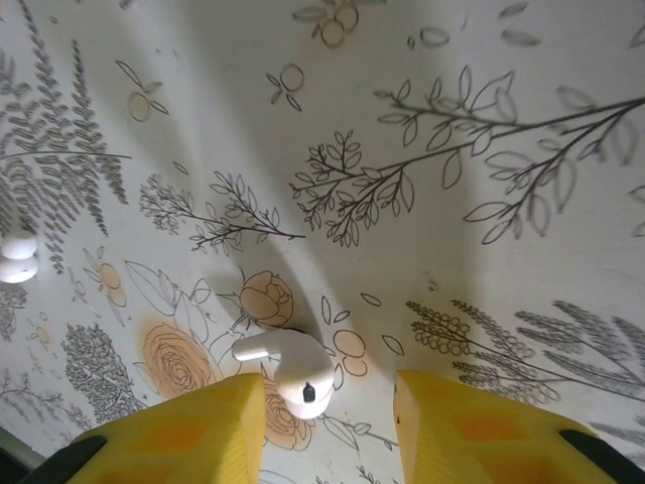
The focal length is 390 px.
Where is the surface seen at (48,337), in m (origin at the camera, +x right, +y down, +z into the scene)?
(-0.134, 0.046, 0.189)

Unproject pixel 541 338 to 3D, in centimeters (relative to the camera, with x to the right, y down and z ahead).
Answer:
(4.2, 1.9, 7.6)

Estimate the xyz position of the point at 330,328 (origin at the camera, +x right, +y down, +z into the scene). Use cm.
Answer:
(0.1, 2.2, 10.1)

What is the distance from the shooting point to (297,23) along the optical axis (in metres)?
0.08

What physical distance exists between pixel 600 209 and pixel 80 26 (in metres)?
0.14

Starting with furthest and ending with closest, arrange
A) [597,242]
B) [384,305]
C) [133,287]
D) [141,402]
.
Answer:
[141,402] > [133,287] > [384,305] > [597,242]

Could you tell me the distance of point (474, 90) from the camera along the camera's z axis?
0.07m

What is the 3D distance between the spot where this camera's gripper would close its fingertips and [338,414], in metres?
0.02

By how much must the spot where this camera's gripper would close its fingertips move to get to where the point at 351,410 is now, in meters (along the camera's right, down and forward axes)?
(0.006, 0.010, 0.013)

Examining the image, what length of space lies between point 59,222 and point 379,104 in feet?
0.45

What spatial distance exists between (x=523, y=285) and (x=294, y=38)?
0.223ft

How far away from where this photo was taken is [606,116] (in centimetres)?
6.1

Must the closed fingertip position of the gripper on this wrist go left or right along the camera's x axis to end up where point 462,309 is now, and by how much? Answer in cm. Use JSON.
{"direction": "right", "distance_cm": 2.7}

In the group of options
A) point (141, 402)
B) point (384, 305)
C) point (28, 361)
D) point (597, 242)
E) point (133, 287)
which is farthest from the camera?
point (28, 361)

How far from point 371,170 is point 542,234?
35 millimetres

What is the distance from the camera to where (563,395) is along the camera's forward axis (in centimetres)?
7.7

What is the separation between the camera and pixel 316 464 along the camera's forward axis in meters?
0.12

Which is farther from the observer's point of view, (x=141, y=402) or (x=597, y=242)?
(x=141, y=402)

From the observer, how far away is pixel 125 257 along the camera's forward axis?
0.14 m

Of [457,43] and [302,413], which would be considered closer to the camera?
[457,43]

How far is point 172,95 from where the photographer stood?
0.339ft

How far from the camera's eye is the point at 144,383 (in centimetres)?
15.7

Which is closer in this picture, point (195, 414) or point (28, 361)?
point (195, 414)

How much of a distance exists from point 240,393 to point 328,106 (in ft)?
0.20

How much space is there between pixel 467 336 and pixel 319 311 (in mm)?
36

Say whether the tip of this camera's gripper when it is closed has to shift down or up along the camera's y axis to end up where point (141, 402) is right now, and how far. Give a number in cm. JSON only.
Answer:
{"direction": "down", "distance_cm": 3.2}

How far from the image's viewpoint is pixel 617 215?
0.06 metres
